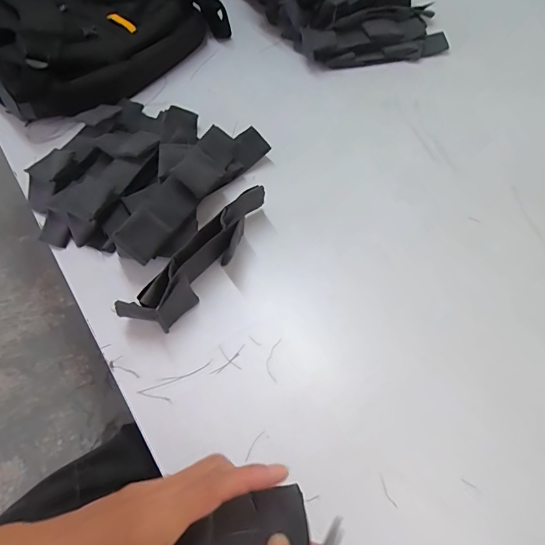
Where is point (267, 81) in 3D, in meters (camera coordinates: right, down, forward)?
(-0.008, -0.300, 0.626)

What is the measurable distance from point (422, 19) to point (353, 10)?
5.29 inches

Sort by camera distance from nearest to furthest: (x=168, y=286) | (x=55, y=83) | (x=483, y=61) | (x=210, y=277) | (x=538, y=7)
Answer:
(x=168, y=286) → (x=210, y=277) → (x=55, y=83) → (x=483, y=61) → (x=538, y=7)

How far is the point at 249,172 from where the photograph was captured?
0.518 m

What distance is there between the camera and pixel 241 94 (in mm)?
622

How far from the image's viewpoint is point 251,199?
450 mm

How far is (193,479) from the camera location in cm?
23.0

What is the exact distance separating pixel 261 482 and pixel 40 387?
129.5 cm

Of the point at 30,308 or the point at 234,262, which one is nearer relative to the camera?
the point at 234,262

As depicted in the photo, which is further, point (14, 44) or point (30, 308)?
point (30, 308)

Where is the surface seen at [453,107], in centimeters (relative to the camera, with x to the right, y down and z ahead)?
(26.0, -23.8, 57.1)

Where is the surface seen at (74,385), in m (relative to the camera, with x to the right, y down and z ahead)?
(-0.617, 0.352, 1.231)

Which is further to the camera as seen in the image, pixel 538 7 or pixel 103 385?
pixel 103 385

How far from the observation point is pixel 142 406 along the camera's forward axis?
14.95 inches

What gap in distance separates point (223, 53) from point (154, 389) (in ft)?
1.844

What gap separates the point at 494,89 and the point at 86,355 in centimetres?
125.9

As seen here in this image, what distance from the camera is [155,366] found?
39.6 cm

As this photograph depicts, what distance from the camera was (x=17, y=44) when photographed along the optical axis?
575 millimetres

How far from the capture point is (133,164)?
1.591ft

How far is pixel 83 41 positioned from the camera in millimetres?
568

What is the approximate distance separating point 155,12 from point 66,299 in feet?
3.468

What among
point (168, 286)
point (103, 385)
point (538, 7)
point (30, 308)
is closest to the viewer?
point (168, 286)

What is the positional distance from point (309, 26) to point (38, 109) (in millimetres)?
423
